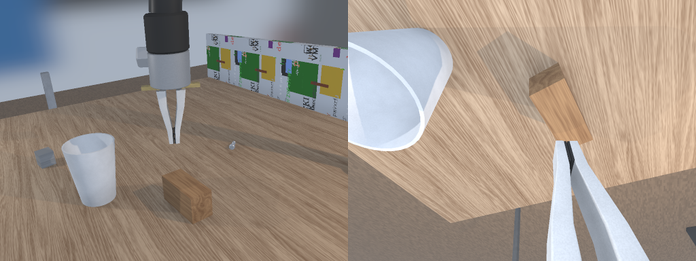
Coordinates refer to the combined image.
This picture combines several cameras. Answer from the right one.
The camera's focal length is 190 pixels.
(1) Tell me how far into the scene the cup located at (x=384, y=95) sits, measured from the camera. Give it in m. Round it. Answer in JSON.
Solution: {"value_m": 0.19}
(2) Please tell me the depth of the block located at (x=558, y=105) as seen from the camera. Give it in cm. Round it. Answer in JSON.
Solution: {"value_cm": 20}
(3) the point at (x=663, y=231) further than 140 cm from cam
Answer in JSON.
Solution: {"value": true}
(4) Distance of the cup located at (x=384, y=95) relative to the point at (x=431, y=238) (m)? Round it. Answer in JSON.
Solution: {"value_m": 2.80}
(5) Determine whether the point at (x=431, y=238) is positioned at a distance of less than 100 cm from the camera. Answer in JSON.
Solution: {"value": false}
